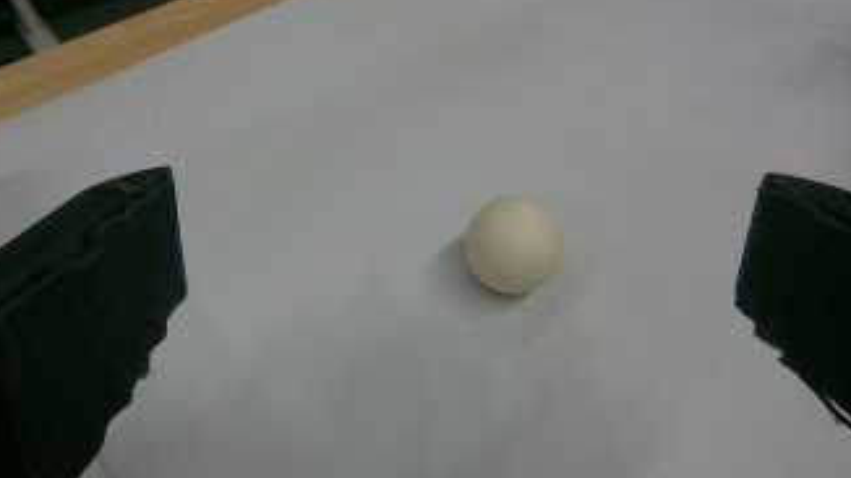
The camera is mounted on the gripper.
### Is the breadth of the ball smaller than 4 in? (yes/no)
yes

